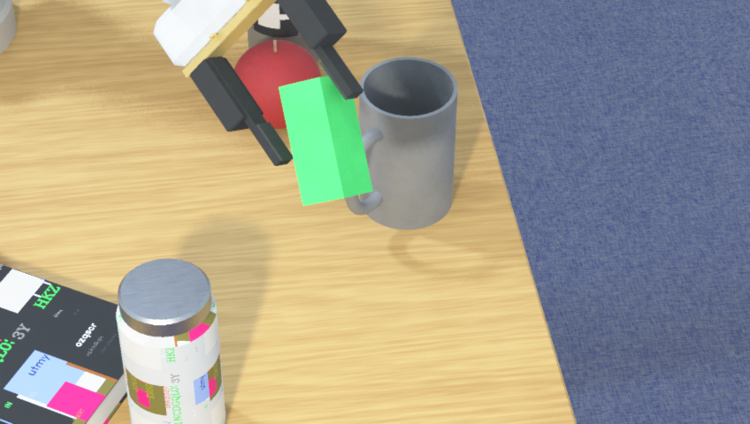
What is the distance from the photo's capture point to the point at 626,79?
2.806 metres

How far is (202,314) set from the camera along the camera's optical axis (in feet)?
3.392

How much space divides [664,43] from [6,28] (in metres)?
1.673

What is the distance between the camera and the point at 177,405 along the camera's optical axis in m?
1.068

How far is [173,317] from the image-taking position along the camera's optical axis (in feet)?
3.356

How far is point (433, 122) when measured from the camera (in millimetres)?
1201

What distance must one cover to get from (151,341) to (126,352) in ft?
0.089

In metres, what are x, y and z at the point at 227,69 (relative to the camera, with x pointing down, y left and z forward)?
(-0.084, 0.087, 1.001)

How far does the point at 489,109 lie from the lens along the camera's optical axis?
2.747m

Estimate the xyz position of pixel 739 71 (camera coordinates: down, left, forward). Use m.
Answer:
(-0.233, -0.606, 2.822)

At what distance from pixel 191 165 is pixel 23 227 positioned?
5.47 inches

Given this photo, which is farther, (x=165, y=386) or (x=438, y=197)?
(x=438, y=197)

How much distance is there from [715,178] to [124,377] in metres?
1.650

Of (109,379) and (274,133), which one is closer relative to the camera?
(274,133)

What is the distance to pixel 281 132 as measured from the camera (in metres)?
1.348

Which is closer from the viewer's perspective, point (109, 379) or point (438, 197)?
point (109, 379)

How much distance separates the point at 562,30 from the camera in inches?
114.32
